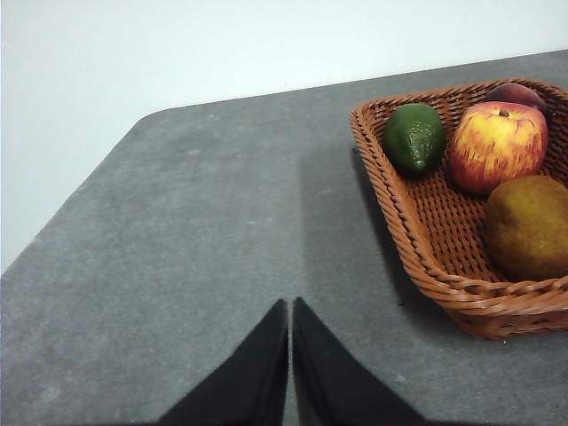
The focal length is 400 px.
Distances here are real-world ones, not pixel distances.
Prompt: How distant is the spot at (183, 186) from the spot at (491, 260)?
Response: Approximately 319mm.

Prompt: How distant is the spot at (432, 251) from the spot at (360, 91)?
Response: Approximately 417mm.

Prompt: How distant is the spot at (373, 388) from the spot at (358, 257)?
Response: Approximately 239mm.

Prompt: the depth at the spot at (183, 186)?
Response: Approximately 454mm.

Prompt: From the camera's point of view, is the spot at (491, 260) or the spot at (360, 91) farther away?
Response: The spot at (360, 91).

